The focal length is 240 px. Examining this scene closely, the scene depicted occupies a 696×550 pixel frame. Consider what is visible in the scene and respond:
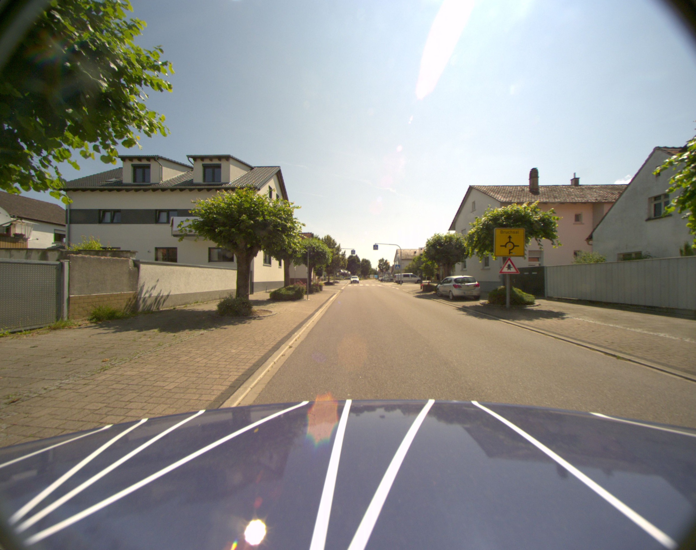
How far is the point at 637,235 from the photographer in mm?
11696

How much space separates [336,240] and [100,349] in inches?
1446

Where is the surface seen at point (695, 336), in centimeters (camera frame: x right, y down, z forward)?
(859, 145, 606)

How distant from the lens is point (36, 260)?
27.3 feet

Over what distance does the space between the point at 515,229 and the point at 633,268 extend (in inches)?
171

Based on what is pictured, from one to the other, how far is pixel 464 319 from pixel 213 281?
11958mm

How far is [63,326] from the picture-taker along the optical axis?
19.9 feet

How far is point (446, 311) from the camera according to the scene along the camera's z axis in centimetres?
1091

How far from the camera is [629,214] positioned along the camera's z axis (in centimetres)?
1205

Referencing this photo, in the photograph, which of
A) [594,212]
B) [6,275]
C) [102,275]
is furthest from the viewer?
[594,212]

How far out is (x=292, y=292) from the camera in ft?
46.5

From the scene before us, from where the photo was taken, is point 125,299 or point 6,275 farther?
point 125,299

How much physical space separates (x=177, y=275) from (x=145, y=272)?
1555 mm

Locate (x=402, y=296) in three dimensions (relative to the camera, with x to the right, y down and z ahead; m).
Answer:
(4.00, 1.41, 18.53)

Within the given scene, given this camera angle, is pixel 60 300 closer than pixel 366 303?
Yes

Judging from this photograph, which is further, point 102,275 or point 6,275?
point 102,275

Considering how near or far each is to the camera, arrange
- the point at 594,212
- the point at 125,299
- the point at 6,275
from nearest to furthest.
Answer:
1. the point at 6,275
2. the point at 125,299
3. the point at 594,212

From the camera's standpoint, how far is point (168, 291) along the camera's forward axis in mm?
9682

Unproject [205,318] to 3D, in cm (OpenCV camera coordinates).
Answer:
(-507, 144, 857)

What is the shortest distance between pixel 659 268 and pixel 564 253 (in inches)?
413

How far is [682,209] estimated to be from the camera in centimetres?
452

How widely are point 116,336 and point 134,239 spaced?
53.4 ft

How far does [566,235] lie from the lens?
705 inches
